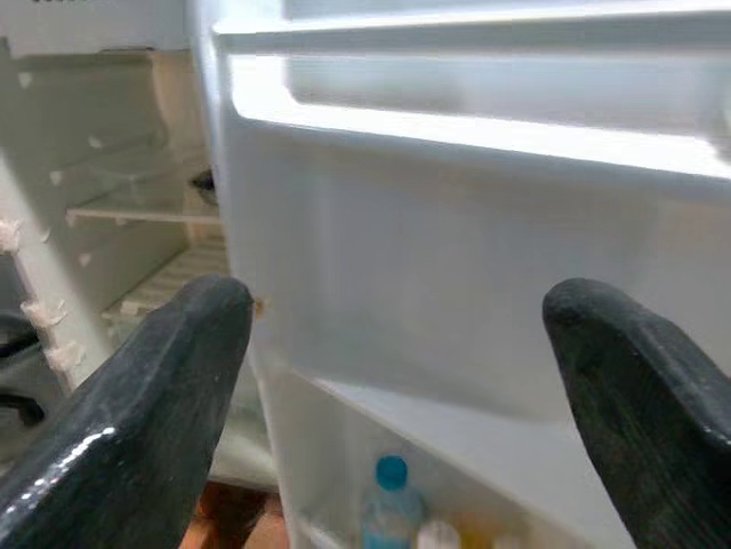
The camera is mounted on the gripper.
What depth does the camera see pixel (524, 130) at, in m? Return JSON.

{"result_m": 0.196}

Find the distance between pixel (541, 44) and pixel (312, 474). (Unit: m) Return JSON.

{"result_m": 0.466}

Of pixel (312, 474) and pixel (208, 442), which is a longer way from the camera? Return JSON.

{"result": "pixel (312, 474)"}

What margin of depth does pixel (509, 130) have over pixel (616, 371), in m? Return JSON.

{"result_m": 0.124}

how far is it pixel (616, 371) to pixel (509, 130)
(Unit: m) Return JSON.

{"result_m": 0.148}

